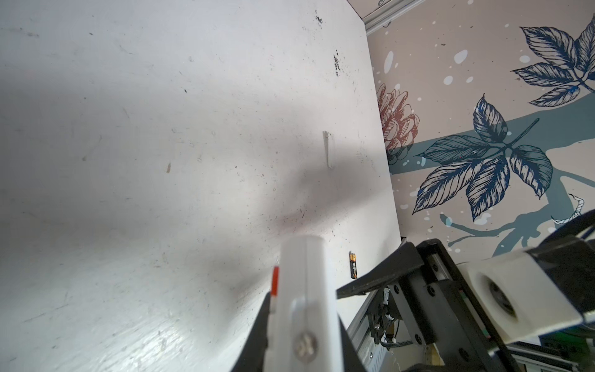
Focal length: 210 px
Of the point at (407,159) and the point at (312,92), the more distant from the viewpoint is the point at (407,159).
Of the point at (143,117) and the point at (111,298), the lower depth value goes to the point at (111,298).
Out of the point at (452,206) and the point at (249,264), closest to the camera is the point at (249,264).
